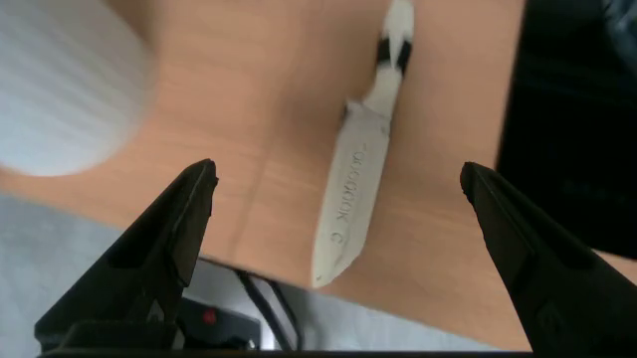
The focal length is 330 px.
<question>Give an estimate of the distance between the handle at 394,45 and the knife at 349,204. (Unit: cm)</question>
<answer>16.7 centimetres.</answer>
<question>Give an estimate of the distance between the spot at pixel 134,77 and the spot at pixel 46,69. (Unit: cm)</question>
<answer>8.6 centimetres.</answer>
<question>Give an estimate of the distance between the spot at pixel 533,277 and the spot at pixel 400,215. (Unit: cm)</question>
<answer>20.8 centimetres.</answer>
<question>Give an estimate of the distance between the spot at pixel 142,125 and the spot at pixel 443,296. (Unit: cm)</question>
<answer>32.4 centimetres.</answer>
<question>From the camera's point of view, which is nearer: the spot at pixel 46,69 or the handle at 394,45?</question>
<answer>The spot at pixel 46,69.</answer>
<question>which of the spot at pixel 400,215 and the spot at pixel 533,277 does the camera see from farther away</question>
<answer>The spot at pixel 400,215.</answer>
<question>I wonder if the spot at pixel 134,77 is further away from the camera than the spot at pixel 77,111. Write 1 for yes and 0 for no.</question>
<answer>1</answer>
